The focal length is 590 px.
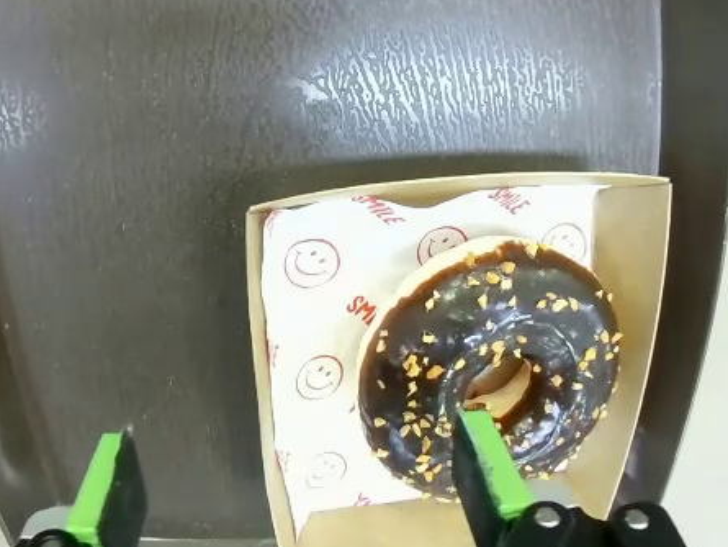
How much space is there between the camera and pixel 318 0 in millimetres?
171

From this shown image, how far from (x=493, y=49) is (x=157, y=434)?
0.617 ft

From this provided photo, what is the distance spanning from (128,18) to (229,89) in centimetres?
4.1

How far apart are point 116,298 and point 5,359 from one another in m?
0.057

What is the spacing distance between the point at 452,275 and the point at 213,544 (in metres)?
0.164

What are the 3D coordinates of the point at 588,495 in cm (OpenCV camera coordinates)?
(9.5, 9.2, 22.5)

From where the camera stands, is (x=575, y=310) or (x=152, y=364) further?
(x=152, y=364)

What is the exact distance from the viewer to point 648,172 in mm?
204

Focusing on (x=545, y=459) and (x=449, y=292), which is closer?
(x=449, y=292)

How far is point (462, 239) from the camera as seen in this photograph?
0.192 m

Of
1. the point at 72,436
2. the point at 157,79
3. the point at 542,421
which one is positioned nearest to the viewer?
the point at 157,79

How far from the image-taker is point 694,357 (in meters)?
0.209

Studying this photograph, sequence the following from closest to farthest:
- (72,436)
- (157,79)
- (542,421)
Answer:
(157,79), (542,421), (72,436)

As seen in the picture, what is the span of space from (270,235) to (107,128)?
66 millimetres

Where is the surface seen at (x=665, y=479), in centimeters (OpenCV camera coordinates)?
(13.4, 9.0, 22.8)

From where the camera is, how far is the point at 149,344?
20.5cm

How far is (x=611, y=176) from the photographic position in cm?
17.5

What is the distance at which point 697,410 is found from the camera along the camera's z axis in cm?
25.5

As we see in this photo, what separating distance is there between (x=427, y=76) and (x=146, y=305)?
0.407 ft

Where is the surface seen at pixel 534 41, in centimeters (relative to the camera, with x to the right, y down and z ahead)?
(5.8, -7.6, 18.3)

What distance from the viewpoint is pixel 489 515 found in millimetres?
109

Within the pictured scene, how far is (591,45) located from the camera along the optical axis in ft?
0.608

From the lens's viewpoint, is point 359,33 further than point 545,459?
No
